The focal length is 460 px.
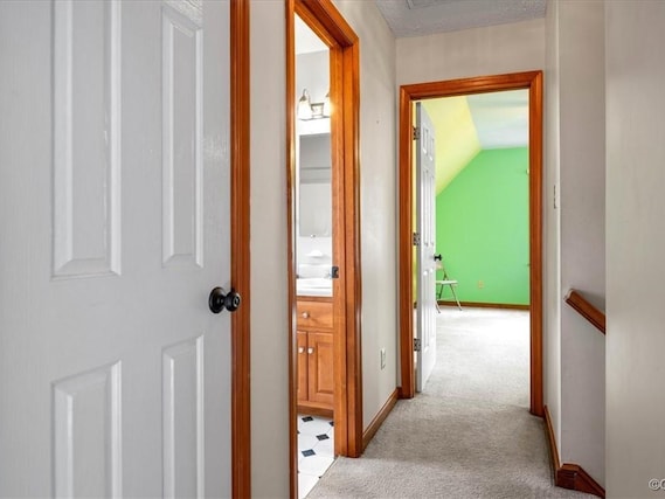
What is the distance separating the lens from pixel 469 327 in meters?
5.90

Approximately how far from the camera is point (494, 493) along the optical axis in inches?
78.5

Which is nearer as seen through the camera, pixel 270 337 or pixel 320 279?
pixel 270 337

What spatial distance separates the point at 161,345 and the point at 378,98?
219 centimetres

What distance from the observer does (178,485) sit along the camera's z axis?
3.56ft

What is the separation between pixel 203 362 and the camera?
3.87ft

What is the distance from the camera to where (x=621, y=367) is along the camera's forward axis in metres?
0.82

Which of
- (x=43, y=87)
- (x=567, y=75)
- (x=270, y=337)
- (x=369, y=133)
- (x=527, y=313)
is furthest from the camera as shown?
(x=527, y=313)

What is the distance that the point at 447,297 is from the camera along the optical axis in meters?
7.91

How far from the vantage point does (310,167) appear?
3369 millimetres

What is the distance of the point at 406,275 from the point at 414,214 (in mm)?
456

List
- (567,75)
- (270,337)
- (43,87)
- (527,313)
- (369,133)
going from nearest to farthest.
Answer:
(43,87) → (270,337) → (567,75) → (369,133) → (527,313)

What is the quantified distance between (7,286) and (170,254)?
0.38 m

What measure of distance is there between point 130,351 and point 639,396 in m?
0.91

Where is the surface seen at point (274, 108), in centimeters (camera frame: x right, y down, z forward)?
(-20, -48, 157)

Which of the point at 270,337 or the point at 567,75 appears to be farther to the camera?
the point at 567,75

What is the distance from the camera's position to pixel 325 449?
2.50 metres

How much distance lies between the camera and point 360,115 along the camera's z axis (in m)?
2.47

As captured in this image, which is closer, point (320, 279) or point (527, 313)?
point (320, 279)

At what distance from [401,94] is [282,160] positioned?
6.03 ft

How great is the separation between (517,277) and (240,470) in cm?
692

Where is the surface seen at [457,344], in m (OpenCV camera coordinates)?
(1.35, 1.02, 4.96)

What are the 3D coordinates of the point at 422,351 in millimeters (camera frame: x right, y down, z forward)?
(659, 743, 3370)
